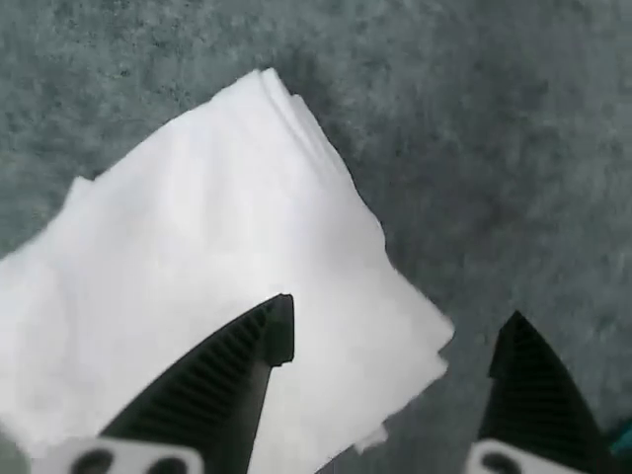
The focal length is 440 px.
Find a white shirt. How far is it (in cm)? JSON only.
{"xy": [228, 248], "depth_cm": 19.3}
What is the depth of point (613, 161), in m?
0.212
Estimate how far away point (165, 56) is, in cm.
18.4
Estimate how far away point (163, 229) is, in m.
0.189
